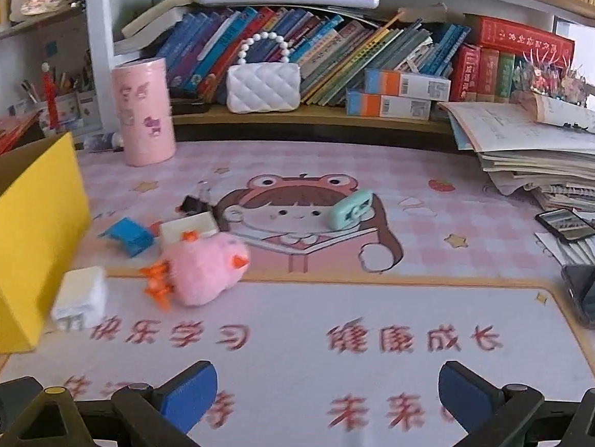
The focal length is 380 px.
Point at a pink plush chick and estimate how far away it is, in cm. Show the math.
Location: (204, 265)
Edge pixels: (185, 233), (224, 289)
Size in pixels = sqrt((224 - 185)^2 + (289 - 233)^2) = 68 px
True size: about 5.5 cm
Distance = focal length * true size / size in pixels = 380 * 5.5 / 68 = 30.7 cm
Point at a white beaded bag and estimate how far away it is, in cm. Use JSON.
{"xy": [258, 87], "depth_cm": 58.5}
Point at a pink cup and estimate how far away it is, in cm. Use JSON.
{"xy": [141, 92], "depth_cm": 46.9}
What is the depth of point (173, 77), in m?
0.632
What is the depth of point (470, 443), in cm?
6.4
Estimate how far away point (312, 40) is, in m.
0.585
